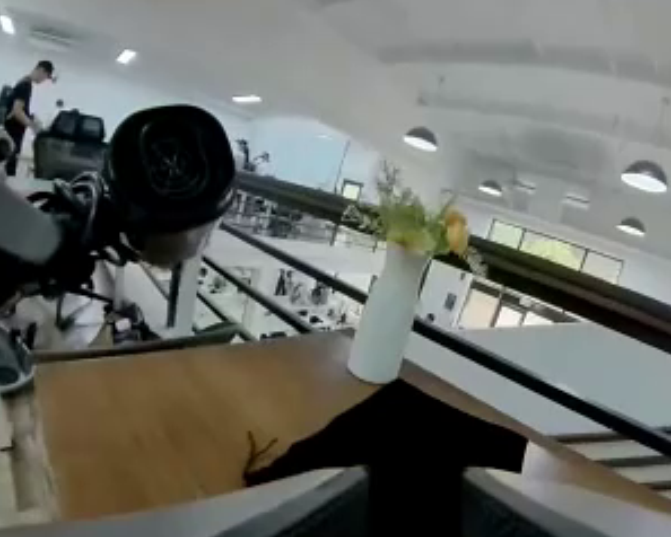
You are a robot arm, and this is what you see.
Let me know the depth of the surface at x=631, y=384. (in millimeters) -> 1292 millimeters
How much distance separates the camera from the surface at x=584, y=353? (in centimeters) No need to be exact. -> 150 centimeters
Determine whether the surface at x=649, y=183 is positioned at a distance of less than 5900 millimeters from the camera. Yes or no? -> Yes
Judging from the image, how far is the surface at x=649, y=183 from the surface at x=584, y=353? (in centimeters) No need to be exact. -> 238 centimeters
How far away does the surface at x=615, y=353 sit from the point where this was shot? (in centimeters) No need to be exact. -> 139 centimeters
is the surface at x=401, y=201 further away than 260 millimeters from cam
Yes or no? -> Yes
